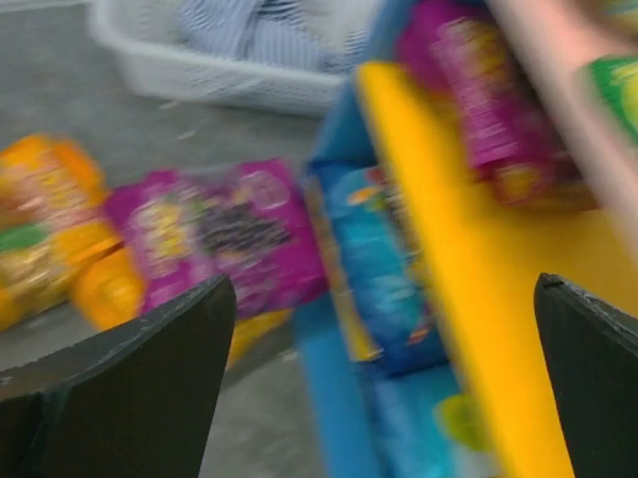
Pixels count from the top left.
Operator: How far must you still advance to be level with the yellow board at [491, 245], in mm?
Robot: About 117 mm
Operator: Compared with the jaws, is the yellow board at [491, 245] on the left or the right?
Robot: Right
